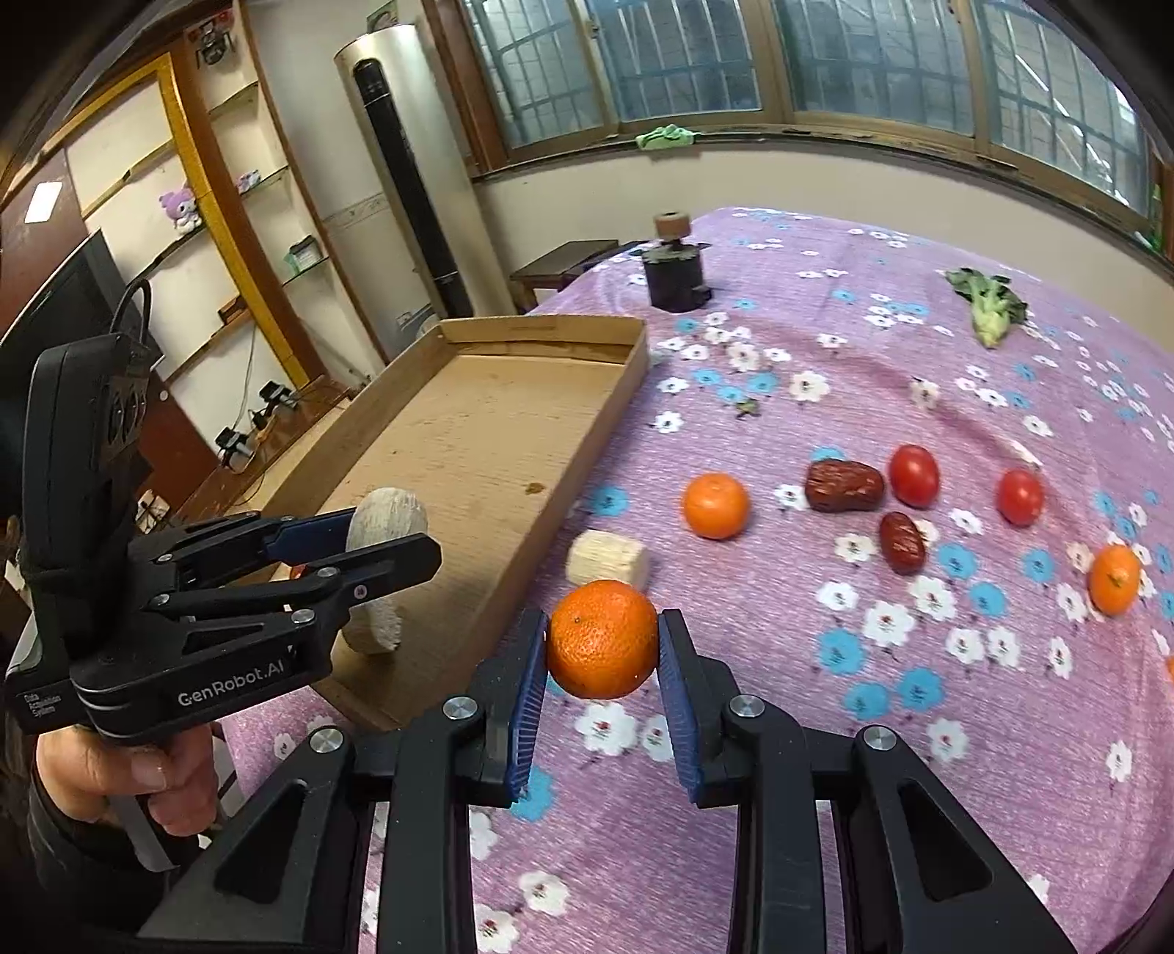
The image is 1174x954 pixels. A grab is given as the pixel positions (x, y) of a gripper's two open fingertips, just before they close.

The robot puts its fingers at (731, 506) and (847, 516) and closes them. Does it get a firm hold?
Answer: No

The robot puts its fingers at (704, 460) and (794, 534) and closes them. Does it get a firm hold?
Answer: No

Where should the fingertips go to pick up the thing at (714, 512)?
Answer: [[663, 519], [769, 514]]

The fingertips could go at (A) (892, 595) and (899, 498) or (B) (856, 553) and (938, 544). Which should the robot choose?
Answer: B

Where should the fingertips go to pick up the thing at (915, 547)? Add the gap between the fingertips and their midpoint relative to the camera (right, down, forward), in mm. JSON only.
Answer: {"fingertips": [[864, 557], [930, 540]], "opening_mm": 40, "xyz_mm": [144, 21, 183]}

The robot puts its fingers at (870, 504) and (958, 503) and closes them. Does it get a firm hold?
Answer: No

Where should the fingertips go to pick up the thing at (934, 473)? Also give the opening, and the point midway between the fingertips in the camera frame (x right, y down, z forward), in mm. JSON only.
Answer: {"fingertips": [[870, 465], [949, 511]], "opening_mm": 52, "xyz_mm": [165, -9, 199]}

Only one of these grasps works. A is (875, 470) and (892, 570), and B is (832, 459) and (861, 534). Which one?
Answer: B

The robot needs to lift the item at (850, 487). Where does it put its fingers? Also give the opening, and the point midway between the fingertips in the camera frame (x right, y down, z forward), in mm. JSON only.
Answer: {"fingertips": [[831, 452], [837, 547]], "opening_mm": 65, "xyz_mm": [122, -5, 211]}

